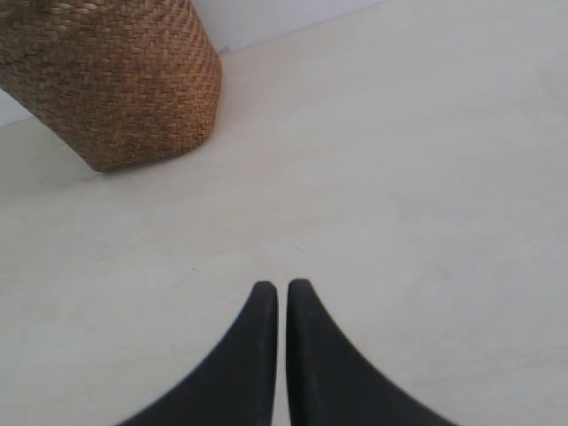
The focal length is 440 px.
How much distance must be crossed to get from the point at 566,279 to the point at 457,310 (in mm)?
68

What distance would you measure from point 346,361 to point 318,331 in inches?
0.45

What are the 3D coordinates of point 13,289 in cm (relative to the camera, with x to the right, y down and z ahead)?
(-28.8, 10.1, 47.3)

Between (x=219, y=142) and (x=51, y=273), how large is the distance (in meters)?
0.227

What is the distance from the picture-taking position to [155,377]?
0.343 m

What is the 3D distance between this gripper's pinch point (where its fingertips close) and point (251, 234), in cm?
27.9

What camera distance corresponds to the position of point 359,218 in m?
0.364

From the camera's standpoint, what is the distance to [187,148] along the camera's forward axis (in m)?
0.502

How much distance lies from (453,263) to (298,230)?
12.9 centimetres

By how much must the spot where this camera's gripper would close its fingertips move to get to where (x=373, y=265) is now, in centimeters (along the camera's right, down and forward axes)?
(6.9, 2.2, 21.2)

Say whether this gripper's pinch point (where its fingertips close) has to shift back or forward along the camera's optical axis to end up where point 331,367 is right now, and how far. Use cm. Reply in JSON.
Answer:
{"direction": "back", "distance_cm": 4.5}

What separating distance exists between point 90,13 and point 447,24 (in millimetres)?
361

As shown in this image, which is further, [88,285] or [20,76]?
[88,285]

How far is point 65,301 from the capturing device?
434 millimetres

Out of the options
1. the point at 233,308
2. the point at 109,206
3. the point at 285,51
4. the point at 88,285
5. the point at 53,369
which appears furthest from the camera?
the point at 285,51

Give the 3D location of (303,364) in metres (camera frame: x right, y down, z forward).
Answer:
(0.004, 0.030, 0.077)

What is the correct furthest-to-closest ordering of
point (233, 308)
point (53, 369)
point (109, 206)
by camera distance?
point (109, 206)
point (53, 369)
point (233, 308)

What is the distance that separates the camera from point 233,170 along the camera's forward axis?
1.520ft

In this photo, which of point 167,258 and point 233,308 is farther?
point 167,258

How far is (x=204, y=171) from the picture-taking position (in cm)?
48.1

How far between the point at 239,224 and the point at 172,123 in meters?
0.143

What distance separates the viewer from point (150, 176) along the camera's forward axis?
513mm

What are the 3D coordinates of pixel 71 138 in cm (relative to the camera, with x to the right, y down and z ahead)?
(-23.2, -6.2, 48.4)

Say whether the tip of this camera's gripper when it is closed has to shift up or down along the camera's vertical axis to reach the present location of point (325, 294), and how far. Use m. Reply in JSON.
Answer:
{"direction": "down", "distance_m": 0.043}

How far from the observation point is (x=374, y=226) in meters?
0.353

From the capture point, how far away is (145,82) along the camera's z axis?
42.8cm

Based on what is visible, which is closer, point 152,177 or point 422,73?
point 422,73
